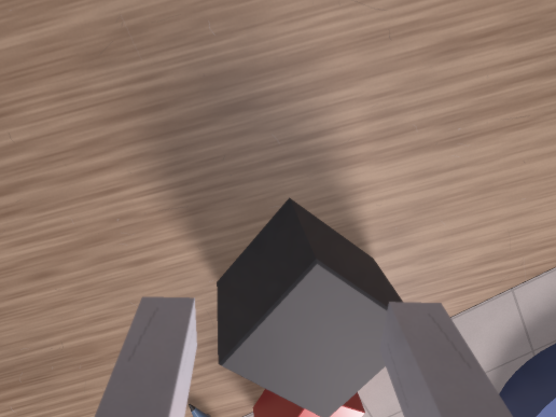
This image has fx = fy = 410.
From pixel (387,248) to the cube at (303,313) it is 8cm.
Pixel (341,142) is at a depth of 18cm.
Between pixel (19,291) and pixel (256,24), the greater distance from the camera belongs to pixel (19,291).
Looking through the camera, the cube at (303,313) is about 14cm away.
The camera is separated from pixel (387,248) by 20cm.
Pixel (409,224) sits 20cm from the camera.
